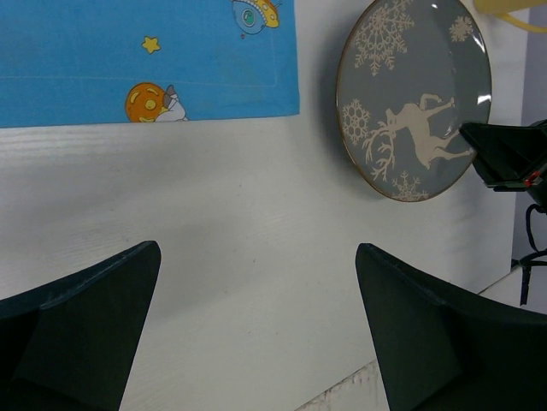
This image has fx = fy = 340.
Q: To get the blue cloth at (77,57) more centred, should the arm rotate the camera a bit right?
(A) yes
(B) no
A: B
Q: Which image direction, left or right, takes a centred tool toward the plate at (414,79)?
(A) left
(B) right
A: B
